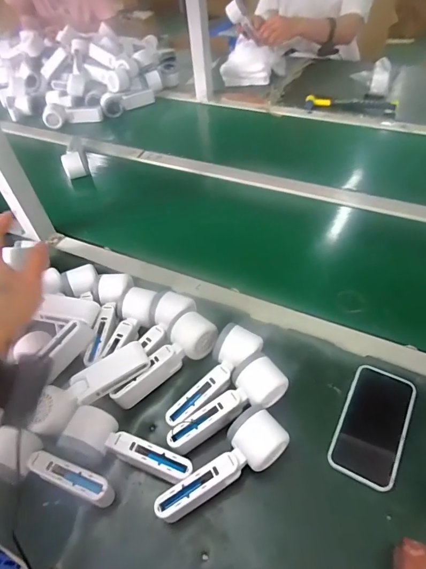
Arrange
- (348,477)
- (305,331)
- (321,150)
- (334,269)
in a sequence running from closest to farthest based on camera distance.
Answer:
1. (348,477)
2. (305,331)
3. (334,269)
4. (321,150)

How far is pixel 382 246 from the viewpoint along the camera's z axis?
2.564ft

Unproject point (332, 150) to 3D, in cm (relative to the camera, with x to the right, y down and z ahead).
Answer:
(33.6, -37.6, 106.6)

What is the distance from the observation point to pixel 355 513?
42.1 centimetres

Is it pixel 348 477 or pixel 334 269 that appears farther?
pixel 334 269

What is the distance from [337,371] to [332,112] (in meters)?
0.780

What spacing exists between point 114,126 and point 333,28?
81.2 cm

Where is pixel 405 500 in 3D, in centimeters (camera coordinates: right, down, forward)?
(21.3, 23.9, 42.1)

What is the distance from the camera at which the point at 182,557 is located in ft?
1.328

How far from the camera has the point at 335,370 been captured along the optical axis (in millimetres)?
525

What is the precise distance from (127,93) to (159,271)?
0.708 meters

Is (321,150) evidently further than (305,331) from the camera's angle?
Yes

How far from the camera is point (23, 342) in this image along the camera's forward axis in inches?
20.34

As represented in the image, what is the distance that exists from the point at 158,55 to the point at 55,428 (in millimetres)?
1321

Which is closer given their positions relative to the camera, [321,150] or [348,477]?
[348,477]

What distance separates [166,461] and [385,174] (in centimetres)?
93.9

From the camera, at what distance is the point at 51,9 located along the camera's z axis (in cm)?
169.3

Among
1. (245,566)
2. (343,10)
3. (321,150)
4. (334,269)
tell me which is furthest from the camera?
(343,10)

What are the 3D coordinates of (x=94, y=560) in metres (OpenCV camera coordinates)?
(-0.124, 0.290, 0.400)

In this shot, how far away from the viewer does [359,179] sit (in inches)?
42.59

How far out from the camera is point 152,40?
1376 millimetres

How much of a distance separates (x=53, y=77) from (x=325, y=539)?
1.297 m

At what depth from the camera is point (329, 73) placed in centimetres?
127.9
